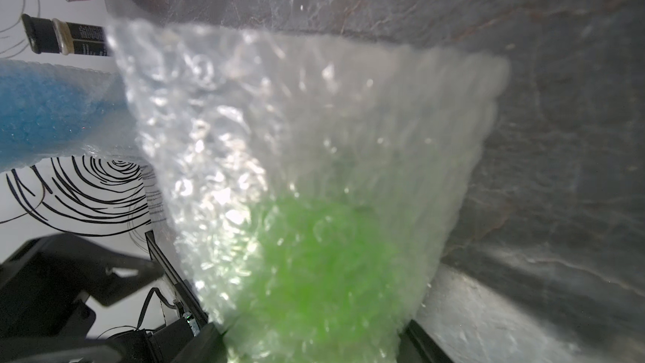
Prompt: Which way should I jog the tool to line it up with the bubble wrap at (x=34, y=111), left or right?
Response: I'd say left.

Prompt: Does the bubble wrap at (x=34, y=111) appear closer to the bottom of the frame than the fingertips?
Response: No.

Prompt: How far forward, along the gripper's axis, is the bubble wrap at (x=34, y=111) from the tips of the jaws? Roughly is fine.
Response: Roughly 7 in.

